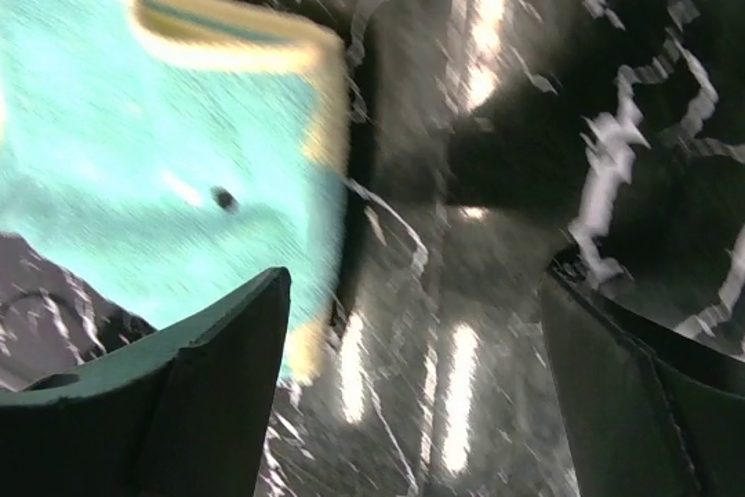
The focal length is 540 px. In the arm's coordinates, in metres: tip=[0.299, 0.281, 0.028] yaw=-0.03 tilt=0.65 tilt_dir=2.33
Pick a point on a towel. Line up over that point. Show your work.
Towel: at (160, 123)
Spot straight below the gripper: (444, 251)
Gap right in the image ≈ -0.090 m
Gap up in the image ≈ 0.034 m
Image right, in the arm's axes = (cos(yaw), sin(yaw)) = (cos(-0.03), sin(-0.03)) = (1.000, -0.030)
Image up, in the arm's axes = (-sin(yaw), cos(yaw)) = (0.030, 1.000)
Move = gap right * image right + gap up * image up = -0.090 * (1.000, -0.030) + 0.034 * (0.030, 1.000) = (-0.089, 0.037) m
Target = tip + move = (0.299, 0.281) + (-0.089, 0.037) = (0.210, 0.318) m
Length of the move = sqrt((-0.089)^2 + 0.037^2) = 0.096 m
Lined up already (within 0.02 m)? 0.096 >= 0.02, so no
